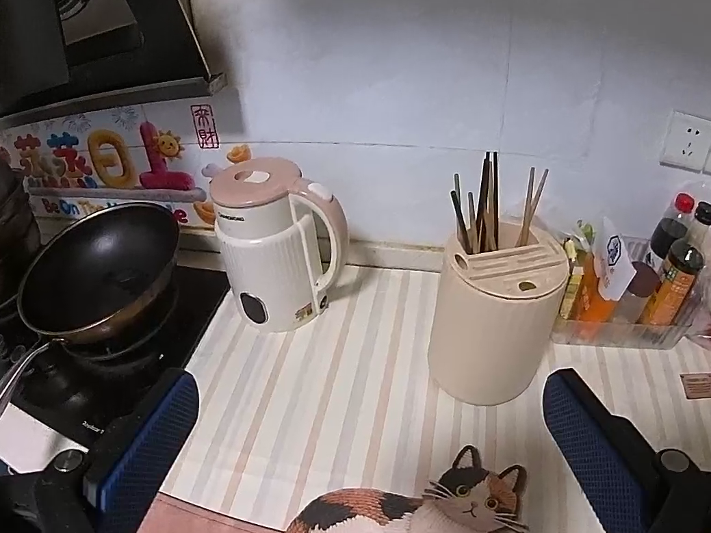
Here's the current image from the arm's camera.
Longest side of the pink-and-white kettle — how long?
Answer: It measures roughly 24.5 centimetres.
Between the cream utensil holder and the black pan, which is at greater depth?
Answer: The black pan, I'd say.
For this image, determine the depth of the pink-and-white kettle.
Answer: Maybe 51.7 centimetres.
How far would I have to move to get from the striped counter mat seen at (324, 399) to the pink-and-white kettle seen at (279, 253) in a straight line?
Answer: Looks like 19.6 centimetres.
